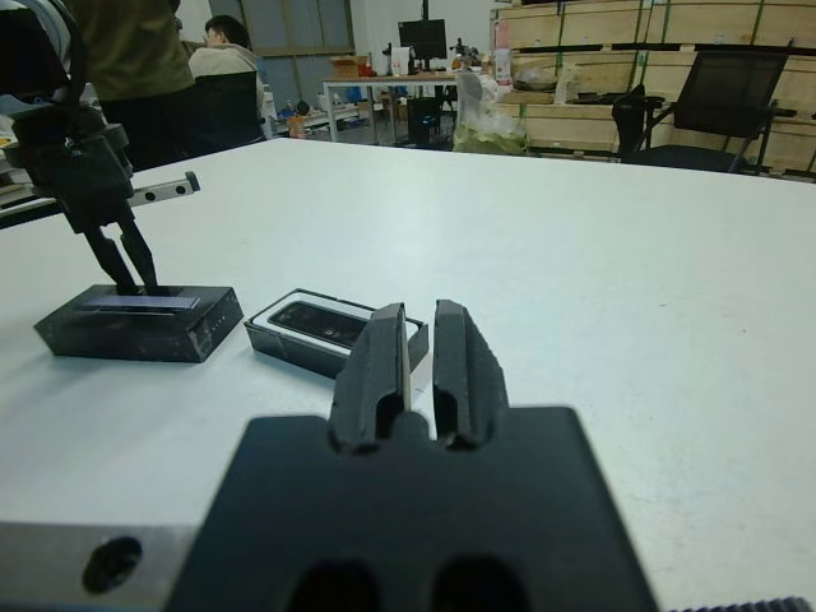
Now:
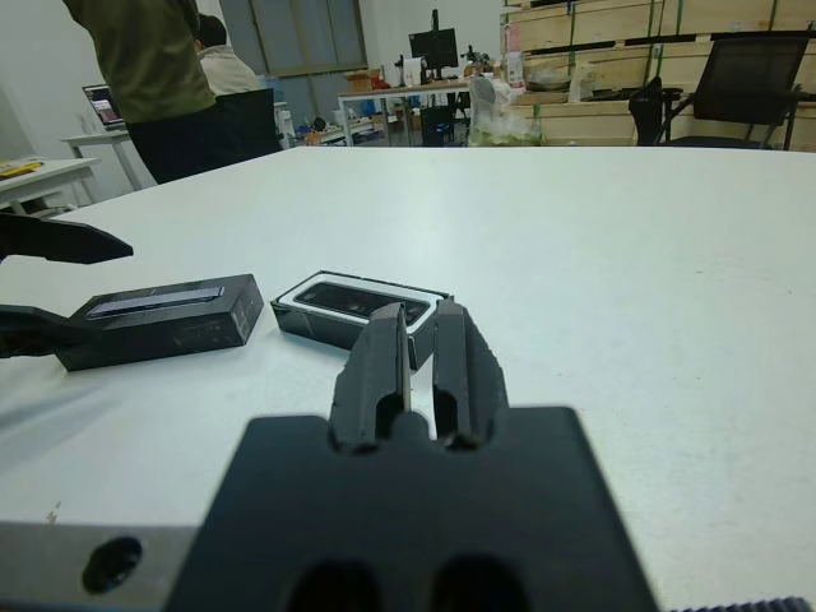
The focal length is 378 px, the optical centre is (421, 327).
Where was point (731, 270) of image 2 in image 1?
[695, 304]
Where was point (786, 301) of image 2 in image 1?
[744, 339]
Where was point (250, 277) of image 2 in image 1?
[229, 291]
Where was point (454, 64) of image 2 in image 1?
[443, 56]
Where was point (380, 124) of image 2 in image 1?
[366, 111]
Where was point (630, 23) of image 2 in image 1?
[618, 28]
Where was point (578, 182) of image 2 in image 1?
[557, 198]
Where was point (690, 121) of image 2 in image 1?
[670, 130]
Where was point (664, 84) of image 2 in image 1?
[648, 92]
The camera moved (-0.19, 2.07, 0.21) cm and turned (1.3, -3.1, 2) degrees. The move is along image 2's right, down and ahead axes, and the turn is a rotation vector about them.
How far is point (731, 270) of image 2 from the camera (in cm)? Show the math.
In image 1: (695, 304)
Lens distortion: small
Corrected for the turn = (695, 304) rotated by (-1.3, 3.1, -2) degrees = (726, 302)
Shift in y = 302 − 270 = 32 px
Pixels from centre = 302 − 327 = -25 px
Depth = (focal length × move down − pixels from centre × move ahead) ÷ shift = (378 × 2.07 − (-25) × 0.21) ÷ 32 = (782.46 − (-5.25)) ÷ 32 = 787.71 ÷ 32 = 24.6 cm
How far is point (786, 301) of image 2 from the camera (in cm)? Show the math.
In image 1: (744, 339)
Lens distortion: small
Corrected for the turn = (744, 339) rotated by (-1.3, 3.1, -2) degrees = (782, 336)
Shift in y = 336 − 301 = 35 px
Pixels from centre = 336 − 327 = 9 px
Depth = (focal length × move down − pixels from centre × move ahead) ÷ shift = (378 × 2.07 − 9 × 0.21) ÷ 35 = (782.46 − 1.89) ÷ 35 = 780.57 ÷ 35 = 22.3 cm
